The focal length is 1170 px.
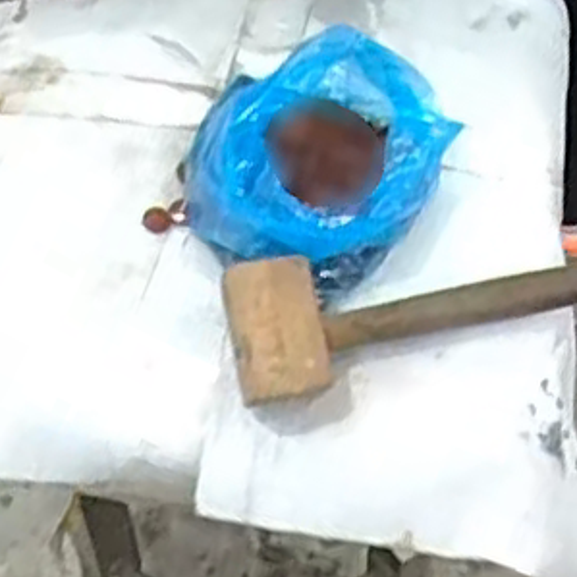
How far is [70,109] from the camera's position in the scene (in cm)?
91.3

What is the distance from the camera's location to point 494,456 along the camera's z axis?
764 mm

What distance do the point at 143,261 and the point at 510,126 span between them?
11.96 inches

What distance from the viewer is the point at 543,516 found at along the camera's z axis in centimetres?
76.1

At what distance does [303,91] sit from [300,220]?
0.114 meters

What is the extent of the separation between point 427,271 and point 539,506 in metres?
0.185

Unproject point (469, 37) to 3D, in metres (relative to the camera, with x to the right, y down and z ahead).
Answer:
(0.150, -0.207, 0.947)

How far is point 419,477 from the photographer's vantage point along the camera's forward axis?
0.758 m

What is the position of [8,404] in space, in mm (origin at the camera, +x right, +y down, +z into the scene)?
(-184, 76, 799)

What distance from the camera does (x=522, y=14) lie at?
98.0 cm

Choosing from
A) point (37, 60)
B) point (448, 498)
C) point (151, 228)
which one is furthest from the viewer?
point (37, 60)

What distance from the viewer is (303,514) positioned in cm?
76.3

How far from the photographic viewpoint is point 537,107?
0.931m

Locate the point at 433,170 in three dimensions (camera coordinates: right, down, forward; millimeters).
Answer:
(103, -84, 826)

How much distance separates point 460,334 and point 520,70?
0.915 feet

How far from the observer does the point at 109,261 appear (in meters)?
0.830

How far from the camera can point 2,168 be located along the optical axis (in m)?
0.878

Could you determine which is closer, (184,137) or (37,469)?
(37,469)

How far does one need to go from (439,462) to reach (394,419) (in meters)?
0.040

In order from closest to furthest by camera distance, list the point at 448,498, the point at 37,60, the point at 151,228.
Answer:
the point at 448,498
the point at 151,228
the point at 37,60

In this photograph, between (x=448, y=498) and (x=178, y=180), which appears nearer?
(x=448, y=498)

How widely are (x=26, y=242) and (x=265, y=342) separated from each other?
20.6 centimetres

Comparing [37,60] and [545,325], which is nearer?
[545,325]
